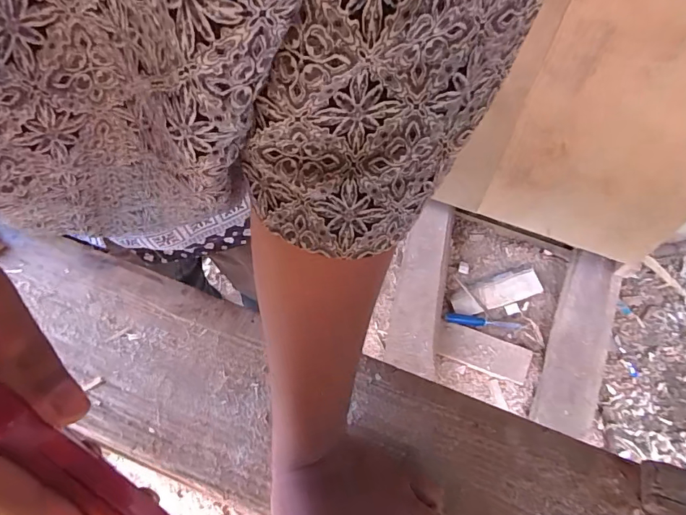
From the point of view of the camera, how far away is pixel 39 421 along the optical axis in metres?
0.173

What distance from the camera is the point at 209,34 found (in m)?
0.129

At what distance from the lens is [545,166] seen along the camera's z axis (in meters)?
1.007

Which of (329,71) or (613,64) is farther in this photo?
(613,64)

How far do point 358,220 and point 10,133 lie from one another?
0.527ft

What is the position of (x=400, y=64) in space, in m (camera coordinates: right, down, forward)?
(0.021, -0.071, 0.168)

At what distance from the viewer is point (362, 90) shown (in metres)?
0.171

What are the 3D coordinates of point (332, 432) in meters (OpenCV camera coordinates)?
(-0.008, 0.125, 0.327)

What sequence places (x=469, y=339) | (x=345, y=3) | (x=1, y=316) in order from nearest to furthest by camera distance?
1. (x=345, y=3)
2. (x=1, y=316)
3. (x=469, y=339)

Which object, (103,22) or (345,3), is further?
(103,22)

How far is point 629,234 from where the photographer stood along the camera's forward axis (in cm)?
107.8

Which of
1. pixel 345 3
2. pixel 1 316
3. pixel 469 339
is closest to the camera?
pixel 345 3

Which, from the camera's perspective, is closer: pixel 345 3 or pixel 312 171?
pixel 345 3

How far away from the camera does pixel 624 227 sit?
1.068 metres

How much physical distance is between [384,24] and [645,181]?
3.399 feet

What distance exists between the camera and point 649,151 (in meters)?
0.929

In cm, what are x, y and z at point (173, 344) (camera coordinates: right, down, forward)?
(-15.9, 8.2, 43.0)

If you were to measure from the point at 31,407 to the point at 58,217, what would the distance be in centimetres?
15.1

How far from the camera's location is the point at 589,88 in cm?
84.4

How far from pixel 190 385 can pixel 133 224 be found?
160 millimetres

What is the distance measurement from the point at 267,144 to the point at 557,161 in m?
0.957

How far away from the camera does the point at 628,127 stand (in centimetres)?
88.9

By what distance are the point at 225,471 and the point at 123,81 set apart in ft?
1.010
